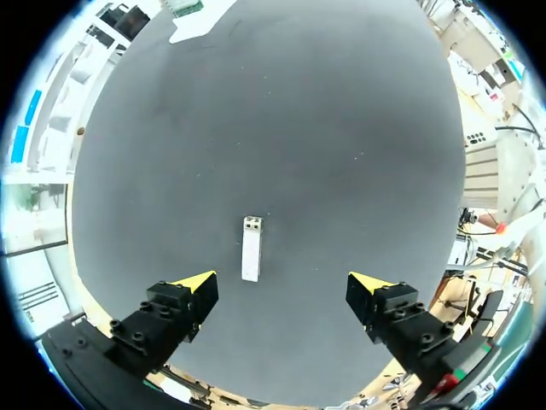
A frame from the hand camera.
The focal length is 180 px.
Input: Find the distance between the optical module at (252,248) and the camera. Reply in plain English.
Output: The optical module at (252,248) sits 143 millimeters from the camera.
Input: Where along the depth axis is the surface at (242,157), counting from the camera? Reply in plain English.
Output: The surface at (242,157) lies at roughly 150 millimeters from the camera.
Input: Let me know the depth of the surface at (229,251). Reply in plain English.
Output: The camera is separated from the surface at (229,251) by 152 millimeters.
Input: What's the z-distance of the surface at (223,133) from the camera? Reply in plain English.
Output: Along the camera's viewing axis, the surface at (223,133) is 151 millimeters out.
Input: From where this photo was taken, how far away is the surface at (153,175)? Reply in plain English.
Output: From the lens, the surface at (153,175) is about 158 millimeters away.
